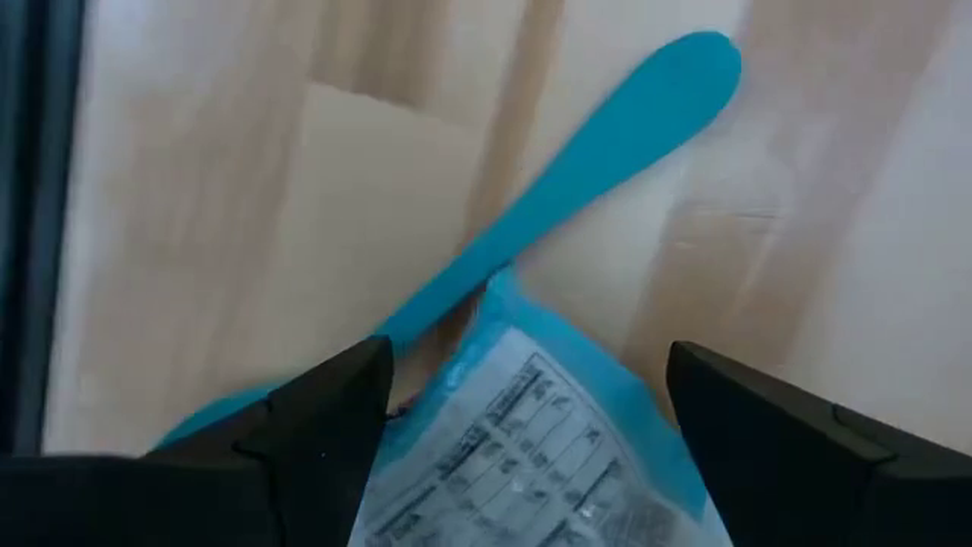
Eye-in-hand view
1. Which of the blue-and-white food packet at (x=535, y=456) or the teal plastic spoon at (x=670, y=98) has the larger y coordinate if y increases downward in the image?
the blue-and-white food packet
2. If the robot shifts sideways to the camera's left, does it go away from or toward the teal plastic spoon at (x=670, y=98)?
away from
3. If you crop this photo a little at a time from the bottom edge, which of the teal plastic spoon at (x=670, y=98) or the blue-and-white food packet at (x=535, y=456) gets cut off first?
the blue-and-white food packet
